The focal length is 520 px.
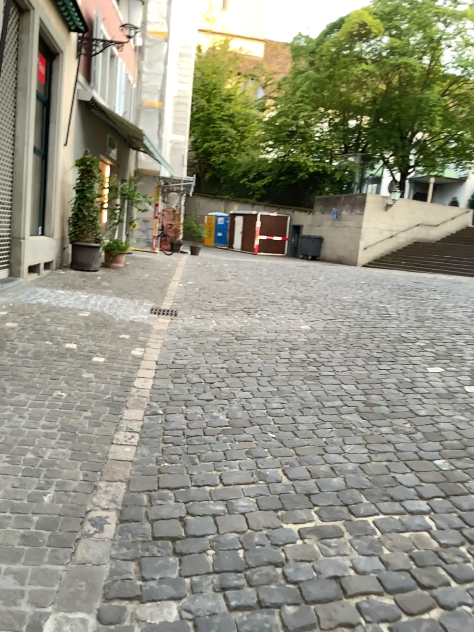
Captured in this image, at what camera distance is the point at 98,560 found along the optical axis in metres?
2.18

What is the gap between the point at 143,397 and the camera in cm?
394

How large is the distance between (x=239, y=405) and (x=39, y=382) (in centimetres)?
151

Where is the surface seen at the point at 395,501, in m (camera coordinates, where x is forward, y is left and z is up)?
(2.73, -0.82, -0.97)

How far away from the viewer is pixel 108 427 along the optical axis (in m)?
3.39

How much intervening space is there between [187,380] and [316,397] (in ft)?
3.56

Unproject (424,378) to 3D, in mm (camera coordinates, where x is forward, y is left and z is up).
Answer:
(4828, -1718, -585)

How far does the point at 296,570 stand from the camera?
2189 mm

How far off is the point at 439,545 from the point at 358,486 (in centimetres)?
56

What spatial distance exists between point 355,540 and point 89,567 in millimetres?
1172

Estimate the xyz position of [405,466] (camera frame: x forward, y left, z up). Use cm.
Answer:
(310, -99, -90)

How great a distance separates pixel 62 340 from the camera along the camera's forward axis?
4.99 meters

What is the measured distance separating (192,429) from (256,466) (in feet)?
2.02

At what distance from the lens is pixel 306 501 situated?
8.85 feet

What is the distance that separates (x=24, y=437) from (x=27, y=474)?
0.42m

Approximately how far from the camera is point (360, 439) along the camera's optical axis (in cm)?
344

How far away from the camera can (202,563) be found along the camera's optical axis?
2.22 m

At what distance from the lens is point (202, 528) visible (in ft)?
8.02
